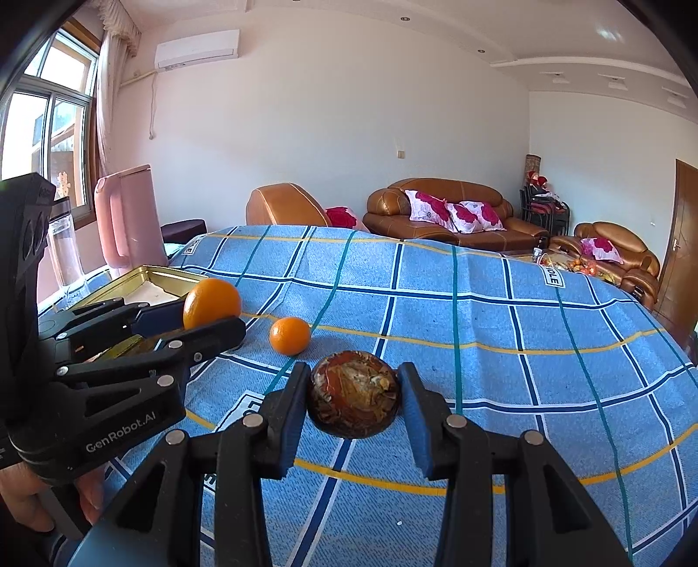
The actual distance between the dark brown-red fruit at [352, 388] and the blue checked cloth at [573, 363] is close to 26.6 cm.
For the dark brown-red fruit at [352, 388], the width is 3.7 cm.
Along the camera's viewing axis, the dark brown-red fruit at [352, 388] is 10.0 cm out.
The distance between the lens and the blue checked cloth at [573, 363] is 21.1 cm.
